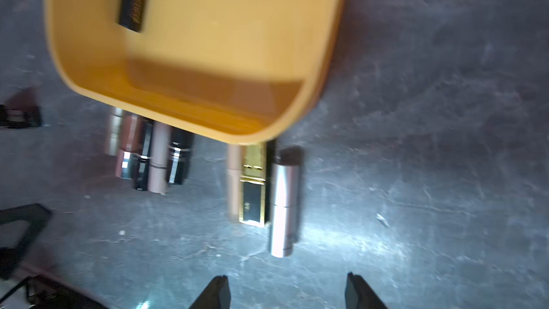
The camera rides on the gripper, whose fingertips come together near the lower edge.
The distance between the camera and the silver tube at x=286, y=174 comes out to 175 mm.
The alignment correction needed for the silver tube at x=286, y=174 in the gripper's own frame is 0 mm to the left and 4 mm up.
